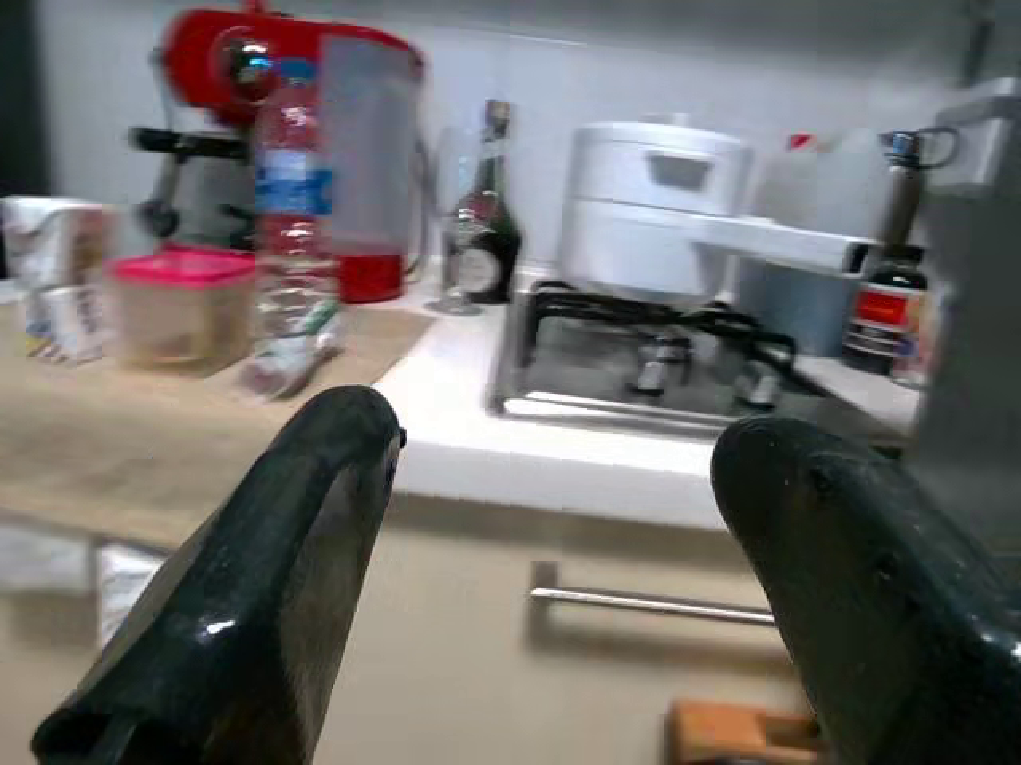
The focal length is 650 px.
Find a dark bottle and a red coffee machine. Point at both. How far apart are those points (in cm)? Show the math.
Dark bottle: pixel (887, 303), depth ≈ 62.5 cm
Red coffee machine: pixel (217, 56), depth ≈ 59.5 cm
Difference across the image ≈ 67.5 cm
Depth difference = 62.5 - 59.5 = 3.0 cm
Straight-line distance = √(difference across the image² + depth difference²) = √(67.5² + 3.0²) = 67.6 cm
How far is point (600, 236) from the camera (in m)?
0.620
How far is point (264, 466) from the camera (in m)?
0.071
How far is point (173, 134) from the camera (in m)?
0.699
